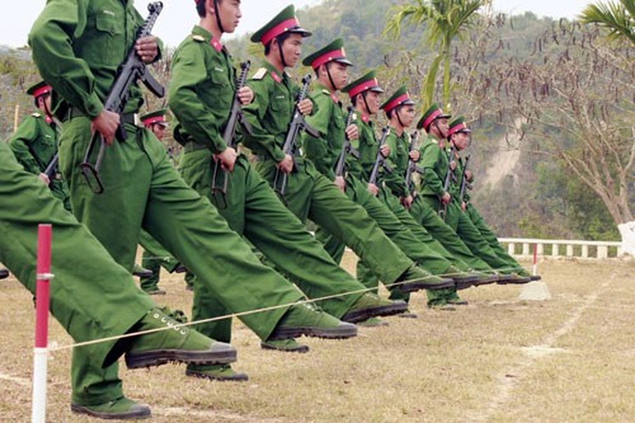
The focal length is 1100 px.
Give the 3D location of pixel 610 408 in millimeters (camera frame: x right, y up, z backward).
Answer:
(1418, -953, -5312)

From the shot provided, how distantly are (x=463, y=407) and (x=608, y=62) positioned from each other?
2210cm

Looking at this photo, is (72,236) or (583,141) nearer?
(72,236)

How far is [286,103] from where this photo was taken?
698 cm

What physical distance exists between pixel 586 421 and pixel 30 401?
8.28 feet

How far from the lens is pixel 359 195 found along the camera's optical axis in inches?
341

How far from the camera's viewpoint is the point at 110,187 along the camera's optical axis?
485 centimetres

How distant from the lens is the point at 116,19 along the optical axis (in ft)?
16.0

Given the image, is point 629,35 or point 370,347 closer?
point 370,347

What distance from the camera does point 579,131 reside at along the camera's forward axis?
30.1 m

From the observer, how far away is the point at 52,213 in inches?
159

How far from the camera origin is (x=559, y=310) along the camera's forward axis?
10.8 metres

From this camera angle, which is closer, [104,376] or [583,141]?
[104,376]

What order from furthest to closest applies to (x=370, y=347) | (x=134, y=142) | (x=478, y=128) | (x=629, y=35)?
1. (x=478, y=128)
2. (x=629, y=35)
3. (x=370, y=347)
4. (x=134, y=142)

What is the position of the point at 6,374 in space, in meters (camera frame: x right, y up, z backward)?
(-1.62, -0.85, -5.72)

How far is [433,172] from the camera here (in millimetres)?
11398

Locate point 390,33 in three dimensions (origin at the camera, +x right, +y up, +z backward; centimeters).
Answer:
(159, 385, -2378)

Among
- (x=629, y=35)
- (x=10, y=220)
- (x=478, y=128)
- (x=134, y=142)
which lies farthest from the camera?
(x=478, y=128)

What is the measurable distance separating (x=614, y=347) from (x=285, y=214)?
3174 millimetres

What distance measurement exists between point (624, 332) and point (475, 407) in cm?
386

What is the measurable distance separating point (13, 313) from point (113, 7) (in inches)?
179

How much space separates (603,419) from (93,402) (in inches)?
90.6

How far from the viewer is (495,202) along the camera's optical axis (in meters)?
46.0
